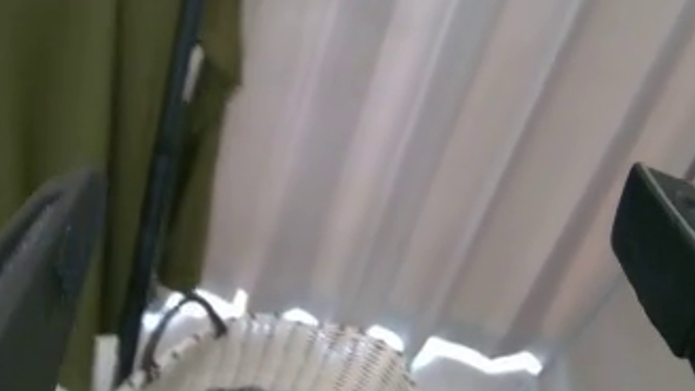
### distance camera pixel x=343, y=96
(A) 6.24 meters
(B) 1.35 meters
(C) 0.62 meters
(D) 2.90 meters
(B) 1.35 meters

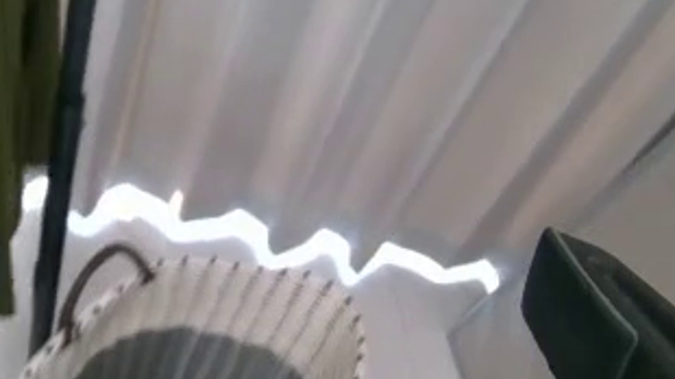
### distance camera pixel x=436, y=343
(A) 0.82 meters
(B) 1.56 meters
(C) 0.23 meters
(D) 0.44 meters
(B) 1.56 meters

